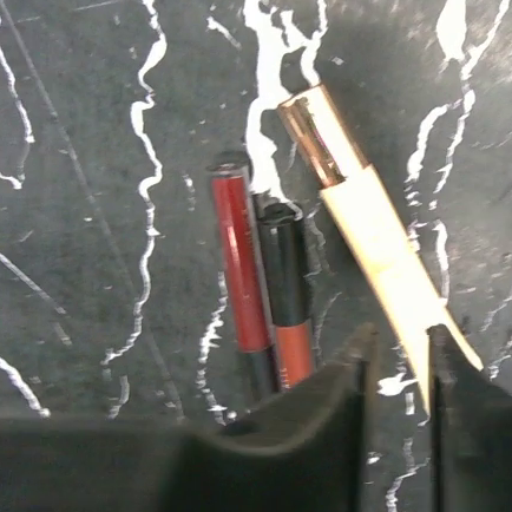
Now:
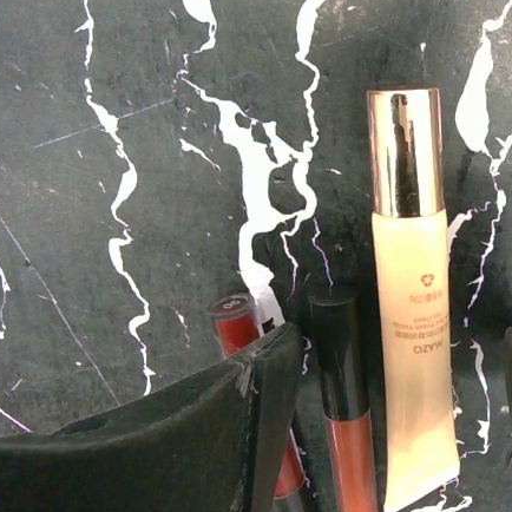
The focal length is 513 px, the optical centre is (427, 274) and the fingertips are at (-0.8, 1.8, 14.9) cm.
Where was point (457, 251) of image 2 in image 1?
[430, 143]
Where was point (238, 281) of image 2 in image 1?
[244, 151]
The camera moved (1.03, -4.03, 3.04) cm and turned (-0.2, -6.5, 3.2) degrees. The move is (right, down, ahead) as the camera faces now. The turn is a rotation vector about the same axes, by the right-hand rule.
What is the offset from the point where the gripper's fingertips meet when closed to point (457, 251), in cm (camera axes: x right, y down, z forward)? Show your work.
Match in image 1: (430, 143)
Lens distortion: small
Corrected for the turn = (430, 143) rotated by (0.2, 6.5, -3.2) degrees = (481, 139)
Shift in y = 139 - 251 = -112 px
Pixels from centre = 139 - 274 = -135 px
Depth = (focal length * move down - pixels from centre * move ahead) / shift = (513 * (-4.03) - (-135) * 3.04) / (-112) = (-2067.39 - (-410.4)) / (-112) = -1656.99 / (-112) = 14.8 cm
Right of the camera = (x - centre x) * depth / focal length = (457 - 427) * 14.8 / 513 = 0.9 cm
Down from the camera = (y - centre y) * depth / focal length = (251 - 274) * 14.8 / 513 = -0.7 cm
From the fingertips = (right, down, depth) - fingertips = (0.9, -0.7, 14.8) - (-0.8, 1.8, 14.9) = (1.7, -2.5, -0.1) cm
Between the fingers? no
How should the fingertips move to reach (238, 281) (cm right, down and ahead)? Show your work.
Match in image 1: (244, 151)
Lens distortion: small
Corrected for the turn = (244, 151) rotated by (0.2, 6.5, -3.2) degrees = (301, 162)
Shift in y = 162 - 281 = -119 px
Pixels from centre = 162 - 274 = -112 px
Depth = (focal length * move down - pixels from centre * move ahead) / shift = (513 * (-4.03) - (-112) * 3.04) / (-119) = (-2067.39 - (-340.48)) / (-119) = -1726.91 / (-119) = 14.5 cm
Right of the camera = (x - centre x) * depth / focal length = (238 - 427) * 14.5 / 513 = -5.3 cm
Down from the camera = (y - centre y) * depth / focal length = (281 - 274) * 14.5 / 513 = 0.2 cm
From the fingertips = (right, down, depth) - fingertips = (-5.3, 0.2, 14.5) - (-0.8, 1.8, 14.9) = (-4.5, -1.6, -0.4) cm
Between the fingers? maybe
